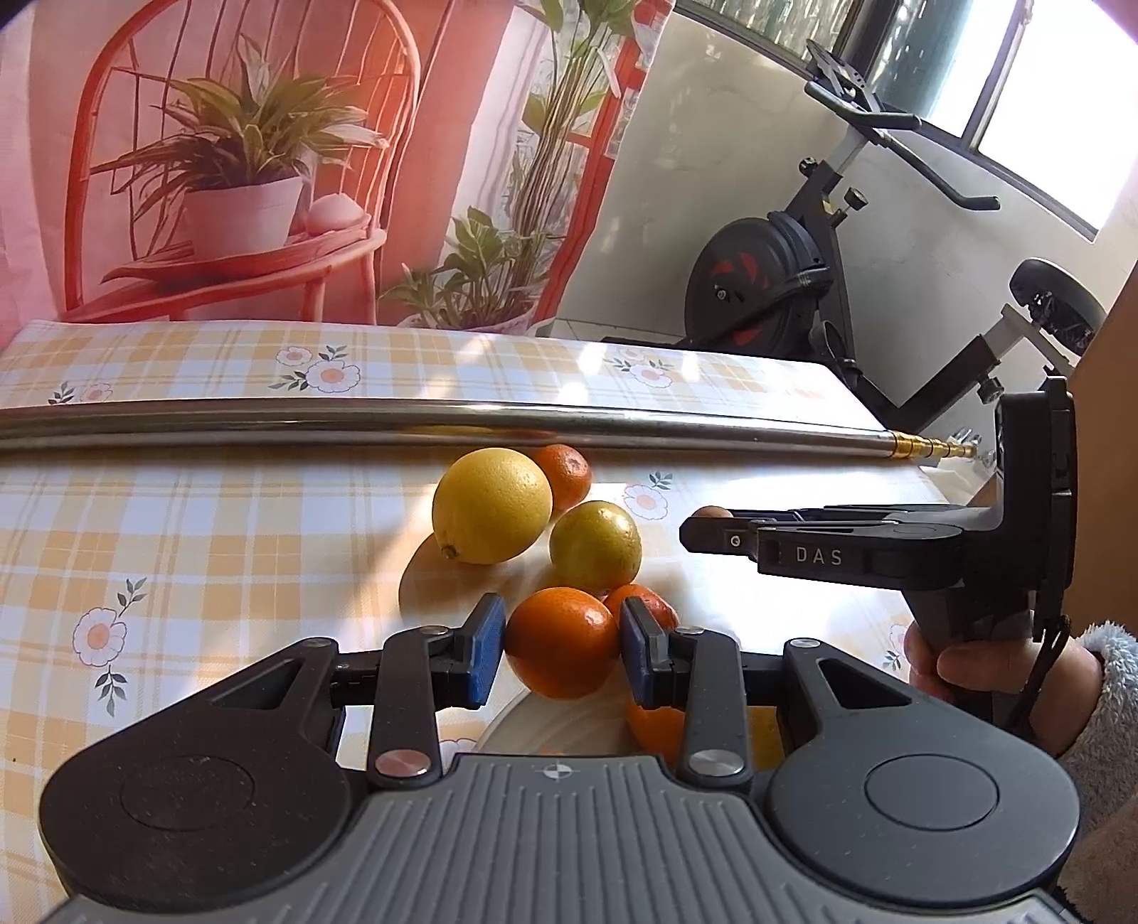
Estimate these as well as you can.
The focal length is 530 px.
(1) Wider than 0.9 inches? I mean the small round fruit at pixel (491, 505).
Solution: Yes
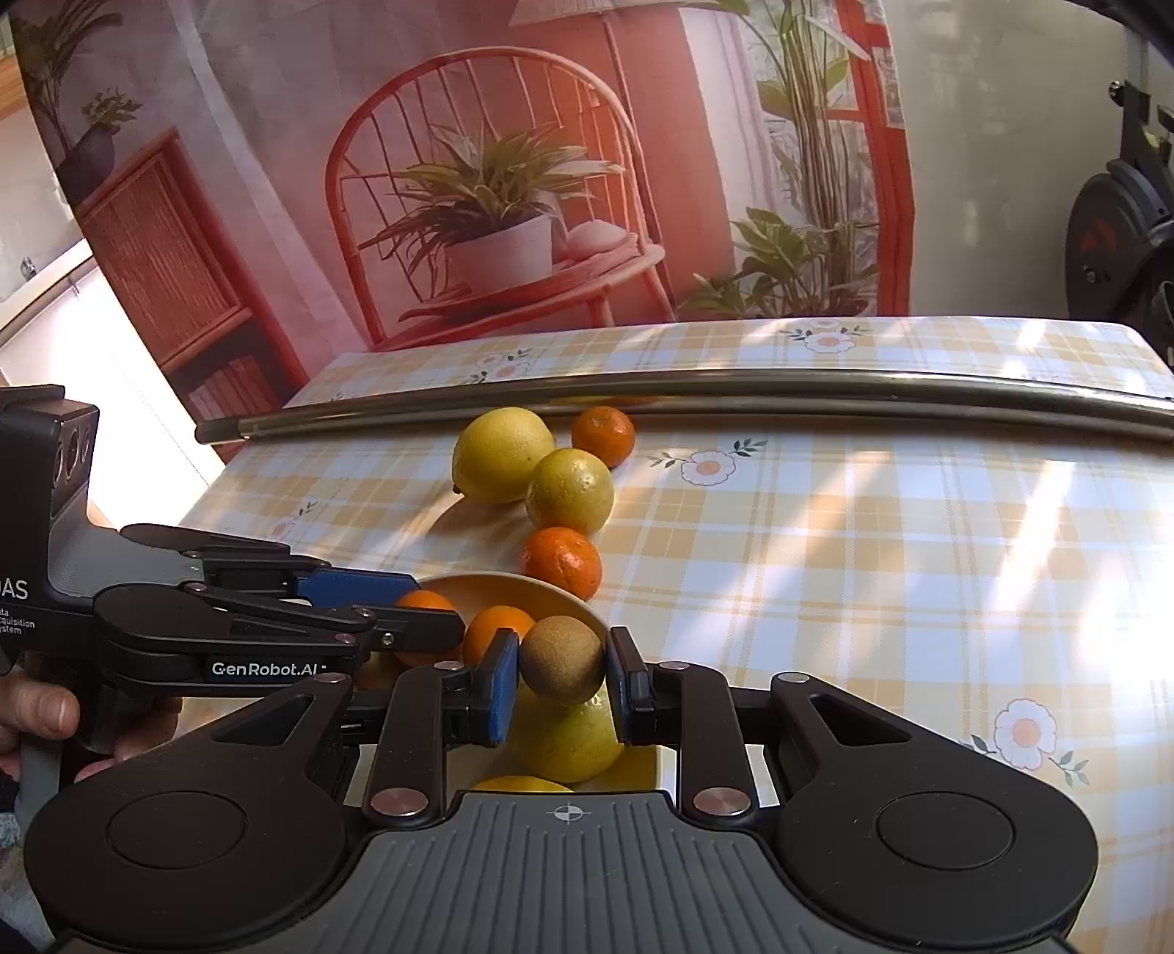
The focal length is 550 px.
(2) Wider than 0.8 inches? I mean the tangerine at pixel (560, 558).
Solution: Yes
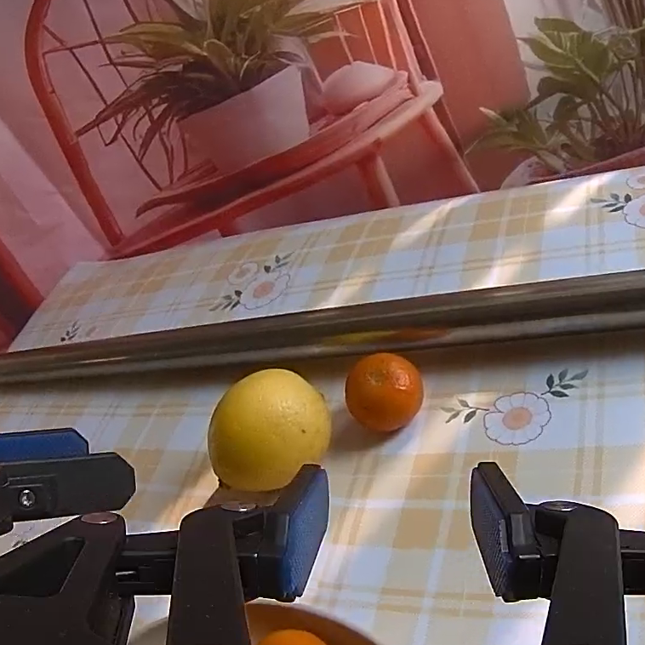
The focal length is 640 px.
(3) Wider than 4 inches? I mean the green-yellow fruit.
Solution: No
